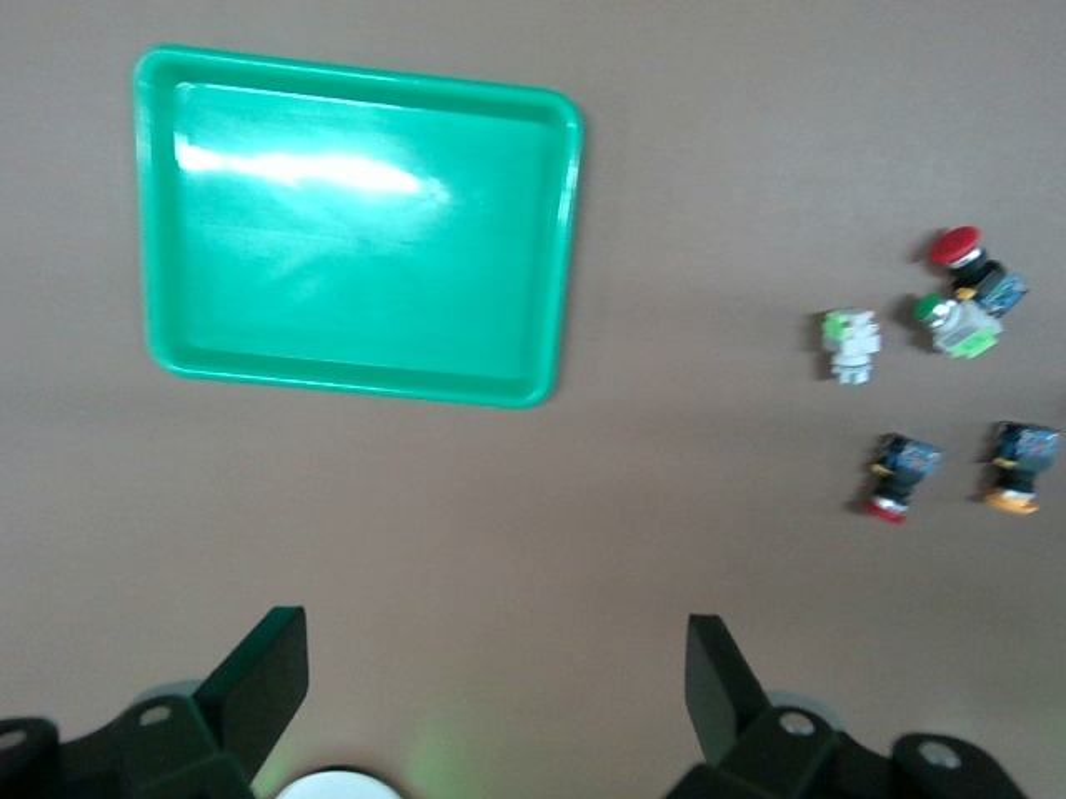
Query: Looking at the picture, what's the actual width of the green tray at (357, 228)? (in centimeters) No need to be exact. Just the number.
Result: 34
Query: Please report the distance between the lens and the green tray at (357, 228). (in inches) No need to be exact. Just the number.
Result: 21
